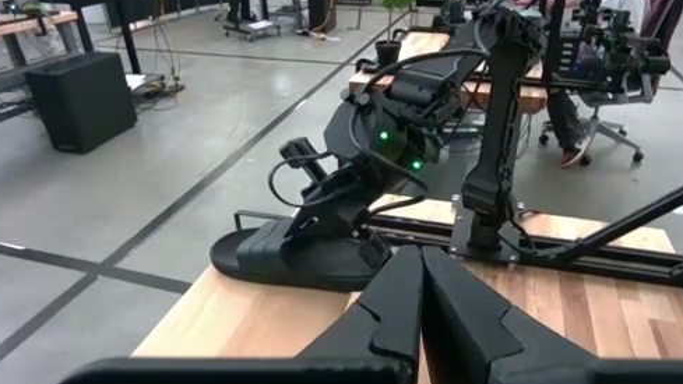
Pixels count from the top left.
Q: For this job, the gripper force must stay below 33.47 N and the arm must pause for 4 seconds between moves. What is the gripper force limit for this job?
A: The gripper force must stay below 33.47 N.
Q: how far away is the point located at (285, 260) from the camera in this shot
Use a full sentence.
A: The image puts the point located at (285, 260) at a depth of 2 ft.
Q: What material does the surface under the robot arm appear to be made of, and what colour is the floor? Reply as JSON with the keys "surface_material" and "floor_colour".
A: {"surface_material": "wood", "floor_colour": "grey"}
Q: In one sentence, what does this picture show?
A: A black robot arm with cables and green lights is positioned over a table in a workshop-like room, with black gripper fingers in the foreground.
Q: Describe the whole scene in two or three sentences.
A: A black robotic arm is mounted beside a black metal frame on a light wooden table, and dark gripper fingers reach in from the bottom of the view. Behind it is an open room with a grey floor crossed by dark lines. More desks, equipment, a wheeled chair and part of a person can be seen in the background.
